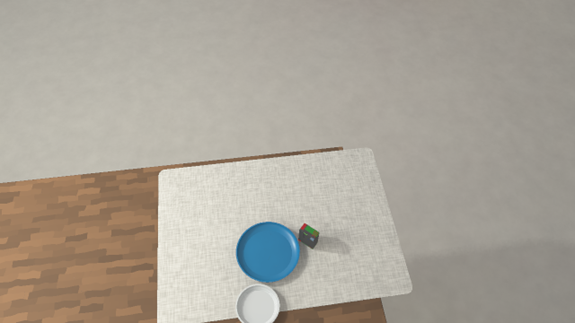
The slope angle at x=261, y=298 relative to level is 0°.
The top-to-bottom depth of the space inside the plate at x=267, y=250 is 12 mm.
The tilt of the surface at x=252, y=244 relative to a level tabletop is 0°.
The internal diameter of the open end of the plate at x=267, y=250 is 140 mm.
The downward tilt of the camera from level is 57°.
